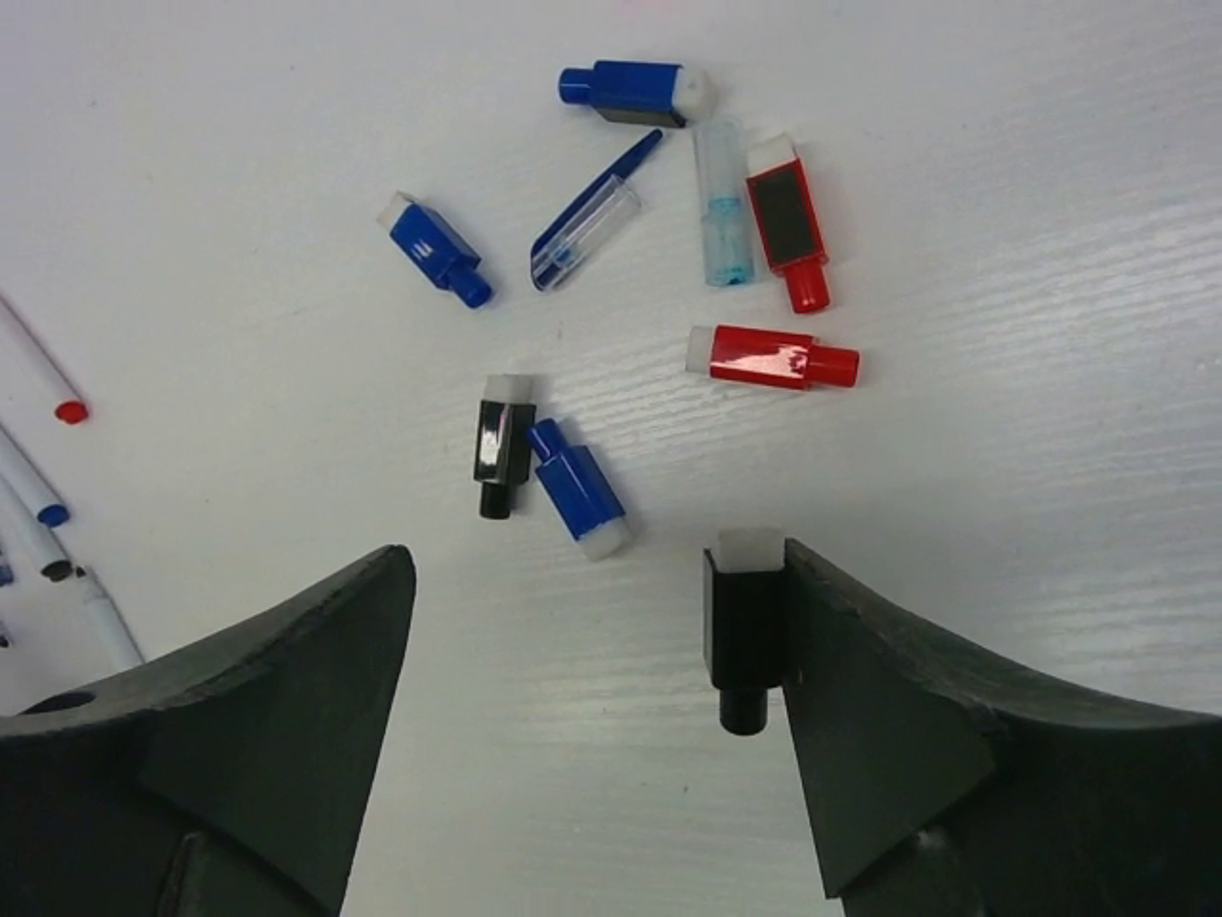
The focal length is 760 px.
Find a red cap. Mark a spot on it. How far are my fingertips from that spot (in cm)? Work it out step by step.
Where the fingertips would meet: pixel (588, 561), depth ≈ 14.9 cm
Red cap: pixel (829, 363), depth ≈ 17.3 cm
Forward = object depth - fingertip depth = 17.3 - 14.9 = 2.4 cm
Right of the fingertips ≈ 5.5 cm
Down from the fingertips ≈ -4.2 cm
Straight-line distance = sqrt(forward^2 + right^2 + down^2) = sqrt(2.4^2 + 5.5^2 + (-4.2)^2) = 7.3 cm
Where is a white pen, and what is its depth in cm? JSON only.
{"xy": [20, 342], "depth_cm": 29.7}
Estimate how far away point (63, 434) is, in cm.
29.5
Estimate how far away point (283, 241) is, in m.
0.246
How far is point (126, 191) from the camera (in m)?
0.273
